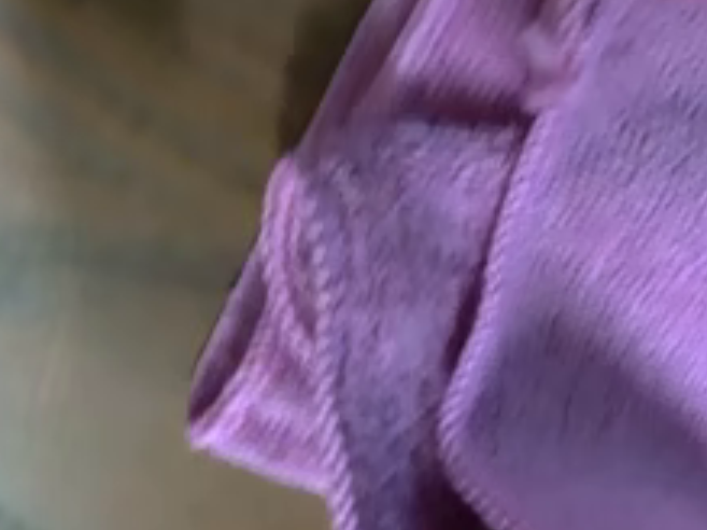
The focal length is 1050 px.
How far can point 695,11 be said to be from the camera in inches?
5.85

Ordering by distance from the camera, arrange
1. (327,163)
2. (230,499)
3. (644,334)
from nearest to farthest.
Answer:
(327,163), (644,334), (230,499)

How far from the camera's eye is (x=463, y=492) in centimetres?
14.8

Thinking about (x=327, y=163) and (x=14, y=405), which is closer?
(x=327, y=163)

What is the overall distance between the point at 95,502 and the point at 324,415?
6.0 centimetres

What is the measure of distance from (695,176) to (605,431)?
4.3cm

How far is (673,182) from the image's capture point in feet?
0.518

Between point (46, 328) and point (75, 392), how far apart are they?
0.012 metres

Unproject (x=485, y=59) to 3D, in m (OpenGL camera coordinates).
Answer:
(0.019, 0.029, -0.150)

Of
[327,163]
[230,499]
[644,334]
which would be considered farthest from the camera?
[230,499]

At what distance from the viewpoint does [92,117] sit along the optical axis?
0.523ft

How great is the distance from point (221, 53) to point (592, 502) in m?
0.086

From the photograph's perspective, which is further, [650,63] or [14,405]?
[14,405]

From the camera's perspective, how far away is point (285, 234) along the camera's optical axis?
5.77 inches

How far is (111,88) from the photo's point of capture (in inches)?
6.23

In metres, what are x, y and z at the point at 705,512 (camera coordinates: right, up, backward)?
(0.059, -0.041, -0.167)

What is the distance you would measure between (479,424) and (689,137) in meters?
0.055

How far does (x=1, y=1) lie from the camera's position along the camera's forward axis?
0.494 feet

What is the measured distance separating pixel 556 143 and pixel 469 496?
0.170 ft

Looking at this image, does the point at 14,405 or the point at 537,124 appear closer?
the point at 537,124

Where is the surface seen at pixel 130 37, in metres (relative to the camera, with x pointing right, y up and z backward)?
(-0.031, 0.032, -0.156)

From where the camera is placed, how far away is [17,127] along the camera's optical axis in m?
0.157

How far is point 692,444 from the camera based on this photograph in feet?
0.573
